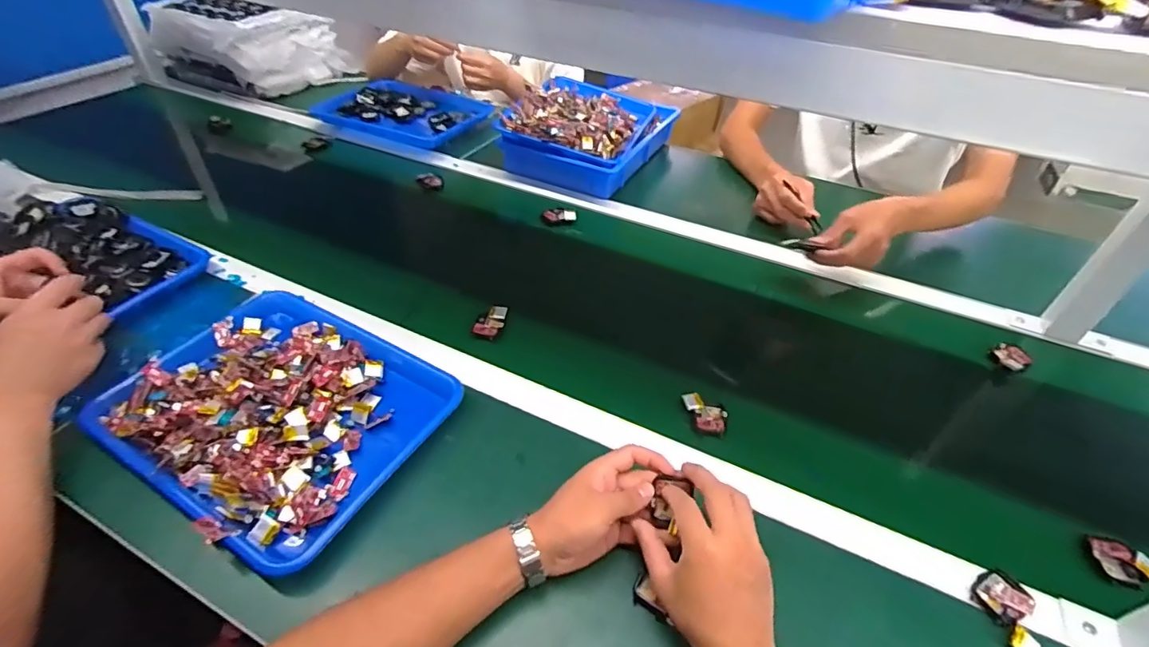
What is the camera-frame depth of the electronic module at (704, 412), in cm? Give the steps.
Edge pixels: (681, 397), (727, 421)
True span parallel to the image plane ≈ 5.9 cm
Apparent span = sqrt((727 - 681)^2 + (421 - 397)^2) = 52 px
Focal length ≈ 530 px
Depth = focal length * true span / apparent span = 530 * 5.9 / 52 = 60.1 cm
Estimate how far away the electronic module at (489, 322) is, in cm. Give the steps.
Edge pixels: (501, 305), (481, 338)
True span parallel to the image plane ≈ 5.1 cm
Apparent span = sqrt((501 - 481)^2 + (338 - 305)^2) = 39 px
Depth = focal length * true span / apparent span = 530 * 5.1 / 39 = 69.3 cm
